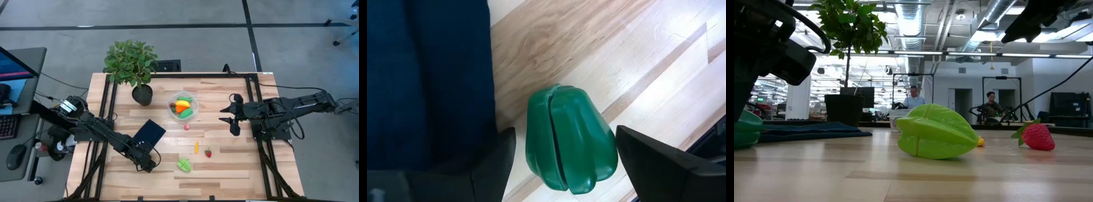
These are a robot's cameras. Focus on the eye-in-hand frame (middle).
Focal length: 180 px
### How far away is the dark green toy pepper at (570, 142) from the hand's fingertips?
2.1 centimeters

